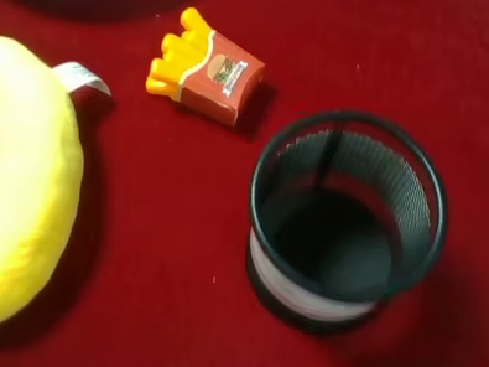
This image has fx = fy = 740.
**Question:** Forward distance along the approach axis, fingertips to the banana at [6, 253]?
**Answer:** It's 21.7 centimetres.

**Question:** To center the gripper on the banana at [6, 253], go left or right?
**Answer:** Left, no doubt.

